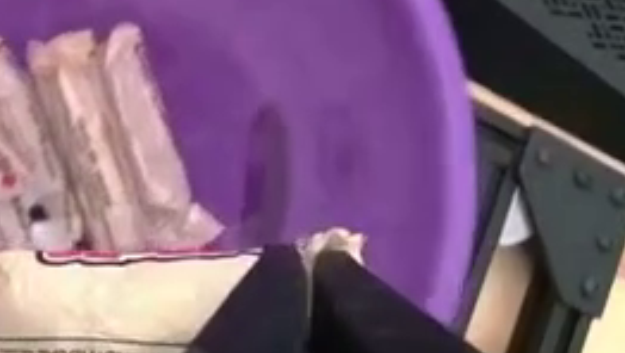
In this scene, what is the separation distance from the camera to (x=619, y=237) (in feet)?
1.094

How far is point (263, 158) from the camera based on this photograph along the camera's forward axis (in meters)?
0.236

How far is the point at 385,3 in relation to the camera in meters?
0.170

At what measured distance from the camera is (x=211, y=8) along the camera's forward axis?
0.216 metres

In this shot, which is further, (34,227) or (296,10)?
(34,227)

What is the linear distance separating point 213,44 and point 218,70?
0.010 meters

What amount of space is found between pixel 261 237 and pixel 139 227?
49mm

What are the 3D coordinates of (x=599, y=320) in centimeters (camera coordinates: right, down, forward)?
(12.4, 6.2, 35.3)

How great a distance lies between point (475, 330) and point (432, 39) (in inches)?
7.24

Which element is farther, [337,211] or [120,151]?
[120,151]

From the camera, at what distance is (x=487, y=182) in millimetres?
317

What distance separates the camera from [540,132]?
32.3 cm

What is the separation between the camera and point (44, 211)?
24.4cm

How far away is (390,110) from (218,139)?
8.9 centimetres

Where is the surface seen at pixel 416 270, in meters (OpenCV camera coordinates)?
(0.022, 0.020, 0.174)

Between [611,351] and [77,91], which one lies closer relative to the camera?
[77,91]

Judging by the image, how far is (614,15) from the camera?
72.0cm

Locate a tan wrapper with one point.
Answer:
[106,320]
